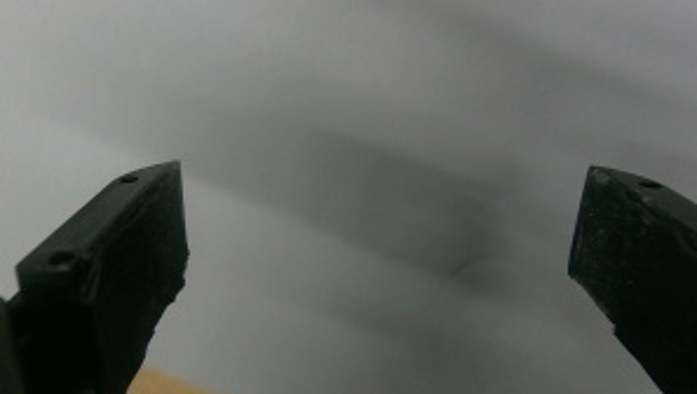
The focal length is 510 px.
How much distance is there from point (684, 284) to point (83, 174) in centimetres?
13.9

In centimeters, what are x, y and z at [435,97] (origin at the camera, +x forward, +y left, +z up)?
(13.2, -2.2, 2.6)

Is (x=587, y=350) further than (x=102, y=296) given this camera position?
Yes

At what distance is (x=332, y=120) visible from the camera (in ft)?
0.439

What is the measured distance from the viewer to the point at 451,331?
0.138m

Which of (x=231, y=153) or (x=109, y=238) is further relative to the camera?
(x=231, y=153)

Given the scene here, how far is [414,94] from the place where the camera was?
13.2 cm

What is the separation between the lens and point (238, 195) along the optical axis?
138 mm

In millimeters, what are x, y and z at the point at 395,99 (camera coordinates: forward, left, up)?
(132, -12, 25)

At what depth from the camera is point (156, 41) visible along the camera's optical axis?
13.5cm

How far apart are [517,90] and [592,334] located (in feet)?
0.215

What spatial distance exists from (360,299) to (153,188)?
7.4 cm

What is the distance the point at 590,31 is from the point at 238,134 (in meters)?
0.094

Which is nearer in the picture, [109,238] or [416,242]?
[109,238]

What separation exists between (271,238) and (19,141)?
0.077 m

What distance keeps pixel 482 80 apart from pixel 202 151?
0.076 meters

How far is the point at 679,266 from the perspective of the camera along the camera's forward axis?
7.0 cm

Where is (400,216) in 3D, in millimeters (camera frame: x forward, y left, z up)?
(135, -13, -5)

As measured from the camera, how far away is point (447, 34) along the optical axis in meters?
0.130

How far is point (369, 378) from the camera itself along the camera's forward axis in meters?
0.140

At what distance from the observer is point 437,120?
0.132 meters
